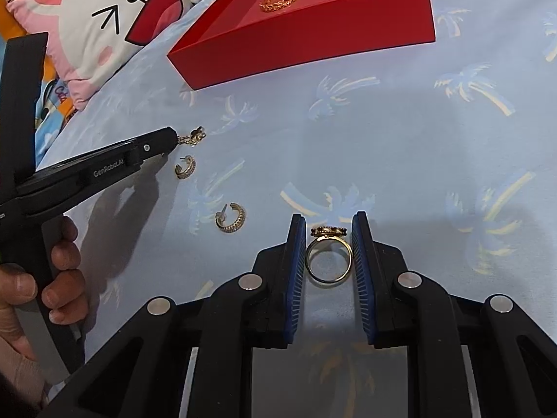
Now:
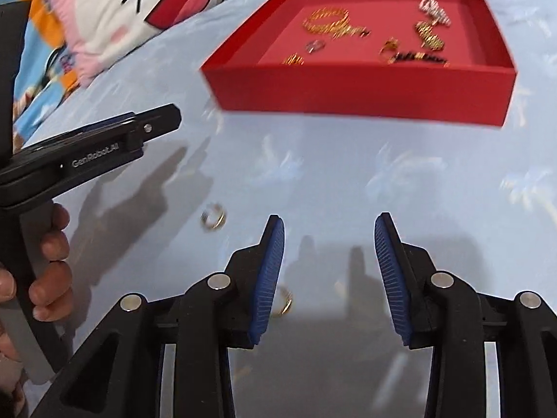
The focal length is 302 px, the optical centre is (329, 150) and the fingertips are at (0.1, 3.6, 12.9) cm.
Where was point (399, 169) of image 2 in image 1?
[337, 91]
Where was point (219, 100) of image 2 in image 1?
[189, 79]
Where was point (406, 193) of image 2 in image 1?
[343, 109]
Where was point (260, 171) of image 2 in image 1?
[223, 123]
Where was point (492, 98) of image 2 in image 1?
[416, 14]
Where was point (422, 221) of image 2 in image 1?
[359, 131]
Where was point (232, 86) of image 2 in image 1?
[197, 63]
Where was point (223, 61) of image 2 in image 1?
[189, 47]
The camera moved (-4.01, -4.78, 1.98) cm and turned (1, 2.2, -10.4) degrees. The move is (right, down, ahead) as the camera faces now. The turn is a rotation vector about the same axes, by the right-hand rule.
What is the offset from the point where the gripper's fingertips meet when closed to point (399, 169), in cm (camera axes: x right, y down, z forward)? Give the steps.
Match in image 1: (337, 91)
Lens distortion: small
With the camera's turn undone = (337, 91) rotated by (-1, -2.2, 10.4) degrees = (335, 98)
Parallax in y = 98 - 169 = -71 px
Pixels from centre = 98 - 150 = -52 px
Depth = (focal length * move down - pixels from centre * move ahead) / parallax = (302 * (-4.78) - (-52) * 1.98) / (-71) = (-1443.56 - (-102.96)) / (-71) = -1340.6 / (-71) = 18.9 cm
Right of the camera = (x - centre x) * depth / focal length = (399 - 329) * 18.9 / 302 = 4.4 cm
Down from the camera = (y - centre y) * depth / focal length = (169 - 150) * 18.9 / 302 = 1.2 cm
From the fingertips = (right, down, depth) - fingertips = (4.4, 1.2, 18.9) - (0.1, 3.6, 12.9) = (4.3, -2.4, 6.0) cm
Between the fingers? no
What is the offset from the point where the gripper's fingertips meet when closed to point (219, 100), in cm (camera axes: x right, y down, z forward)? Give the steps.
Match in image 1: (189, 79)
Lens distortion: too large to triangulate
Depth by eye: about 25.4 cm
Right of the camera: about -9.8 cm
Down from the camera: about -4.5 cm
From the fingertips = (right, down, depth) - fingertips = (-9.8, -4.5, 25.4) - (0.1, 3.6, 12.9) = (-9.9, -8.1, 12.5) cm
Between the fingers? no
